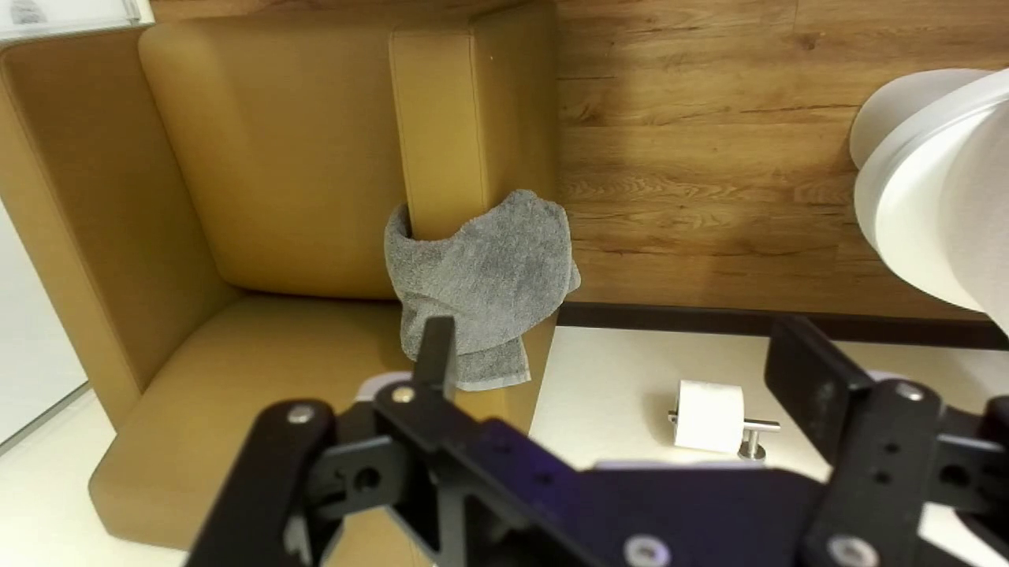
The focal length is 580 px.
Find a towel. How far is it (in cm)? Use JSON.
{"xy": [492, 276], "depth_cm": 74.3}
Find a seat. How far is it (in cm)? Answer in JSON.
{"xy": [222, 142], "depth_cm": 104.7}
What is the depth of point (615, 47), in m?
1.256
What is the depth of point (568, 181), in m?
1.414
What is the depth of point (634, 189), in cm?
139.2
